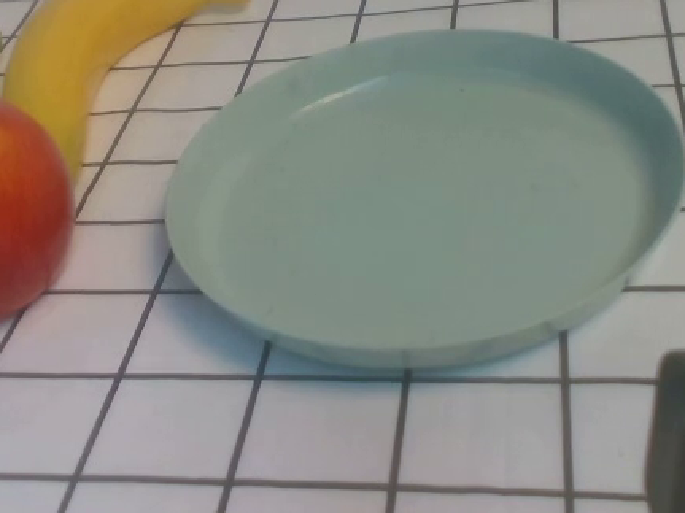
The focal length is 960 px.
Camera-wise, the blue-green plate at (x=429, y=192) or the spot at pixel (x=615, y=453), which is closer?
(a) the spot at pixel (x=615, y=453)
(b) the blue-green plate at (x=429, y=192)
(a)

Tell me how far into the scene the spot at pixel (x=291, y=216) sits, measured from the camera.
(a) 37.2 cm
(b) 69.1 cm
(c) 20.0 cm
(a)

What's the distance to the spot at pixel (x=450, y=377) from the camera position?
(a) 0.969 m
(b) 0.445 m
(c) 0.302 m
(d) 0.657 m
(c)

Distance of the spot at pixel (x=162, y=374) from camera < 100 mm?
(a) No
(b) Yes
(a)

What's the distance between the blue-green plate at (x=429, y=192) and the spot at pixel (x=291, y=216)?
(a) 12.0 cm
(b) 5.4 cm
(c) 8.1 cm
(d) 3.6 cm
(b)

